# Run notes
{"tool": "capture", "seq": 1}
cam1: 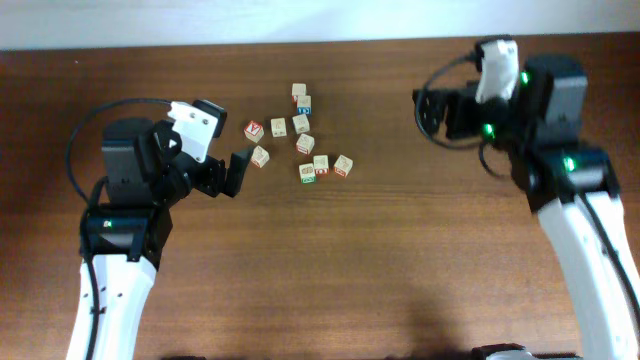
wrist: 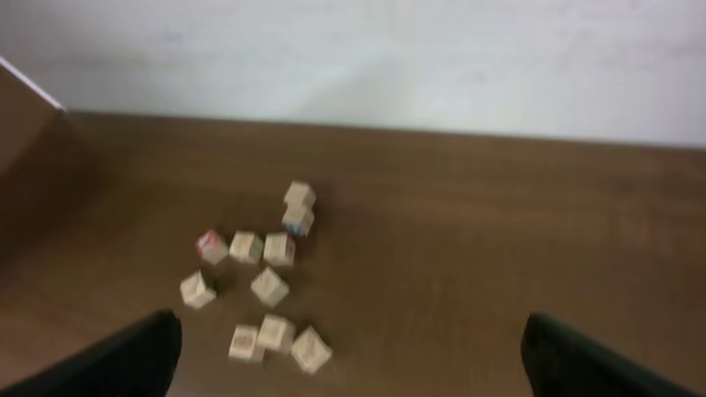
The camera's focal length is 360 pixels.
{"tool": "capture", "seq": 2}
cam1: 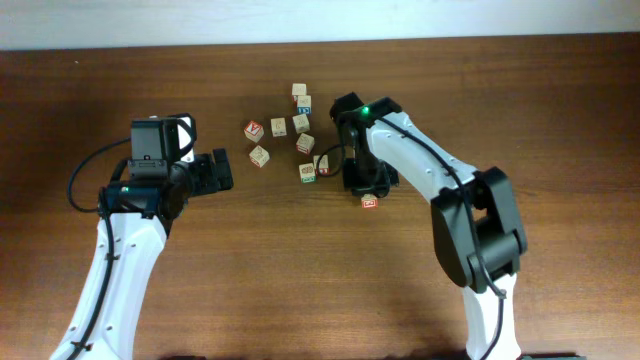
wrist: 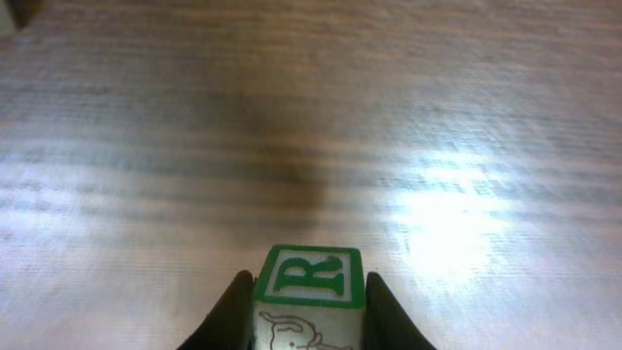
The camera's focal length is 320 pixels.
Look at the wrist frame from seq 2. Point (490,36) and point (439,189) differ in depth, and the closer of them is point (490,36).
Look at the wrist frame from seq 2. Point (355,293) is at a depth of 8 cm.
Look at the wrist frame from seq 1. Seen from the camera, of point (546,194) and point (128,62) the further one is point (128,62).
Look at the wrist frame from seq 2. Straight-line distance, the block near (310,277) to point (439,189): 6 cm.
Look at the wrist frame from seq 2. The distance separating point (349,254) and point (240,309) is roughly 3 cm.
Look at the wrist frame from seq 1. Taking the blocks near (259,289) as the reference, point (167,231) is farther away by 14 cm.
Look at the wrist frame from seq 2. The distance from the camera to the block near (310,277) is 8 cm.
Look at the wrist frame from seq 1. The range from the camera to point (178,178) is 64 cm.
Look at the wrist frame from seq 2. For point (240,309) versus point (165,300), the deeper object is point (165,300).
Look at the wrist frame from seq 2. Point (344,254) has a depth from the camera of 9 cm.
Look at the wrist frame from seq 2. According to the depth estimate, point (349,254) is 9 cm from the camera.
